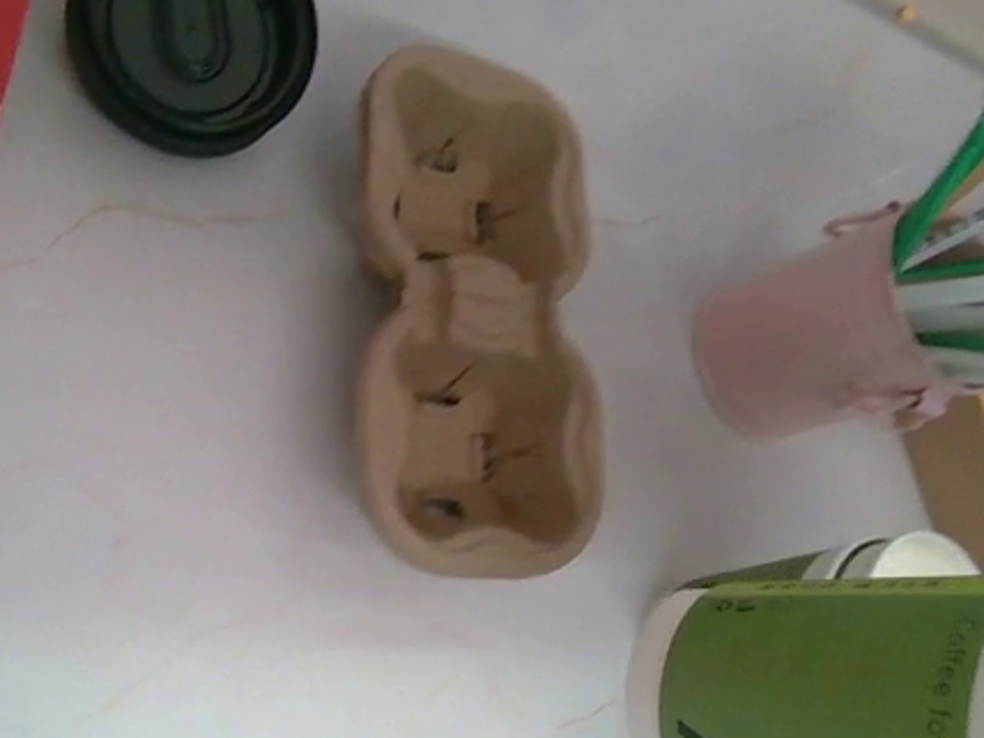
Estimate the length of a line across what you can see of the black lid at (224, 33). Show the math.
True size ≈ 9.2 cm
Opposite edges: (65, 33), (316, 33)
Size in pixels = 316 - 65 = 251 px
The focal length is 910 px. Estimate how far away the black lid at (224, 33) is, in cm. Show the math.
Distance = focal length · true size / size in pixels = 910 · 9.2 / 251 = 33.4 cm
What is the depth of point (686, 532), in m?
0.459
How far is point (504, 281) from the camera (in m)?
0.361
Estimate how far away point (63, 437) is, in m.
0.325
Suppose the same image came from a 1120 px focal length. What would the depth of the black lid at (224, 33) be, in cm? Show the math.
Distance = focal length · true size / size in pixels = 1120 · 9.2 / 251 = 41.1 cm
